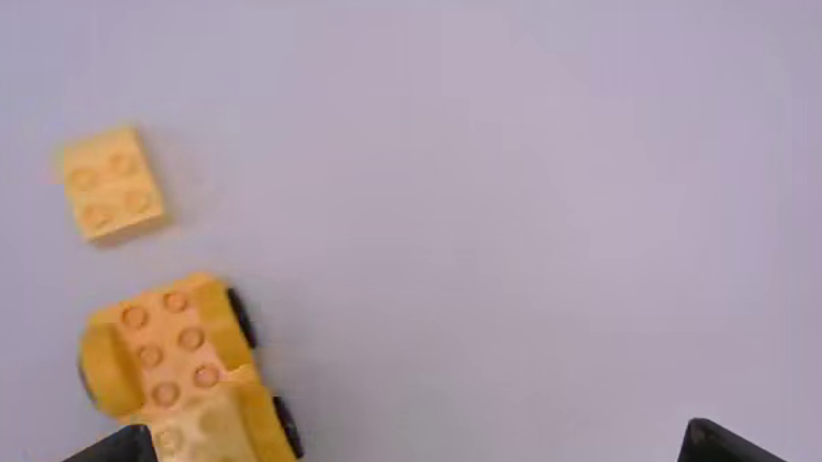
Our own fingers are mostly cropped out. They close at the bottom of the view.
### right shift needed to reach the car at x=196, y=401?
no

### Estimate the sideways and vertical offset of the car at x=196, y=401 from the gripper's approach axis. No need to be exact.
8 cm left; 6 cm down

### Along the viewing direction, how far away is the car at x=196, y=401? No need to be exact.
~19 cm

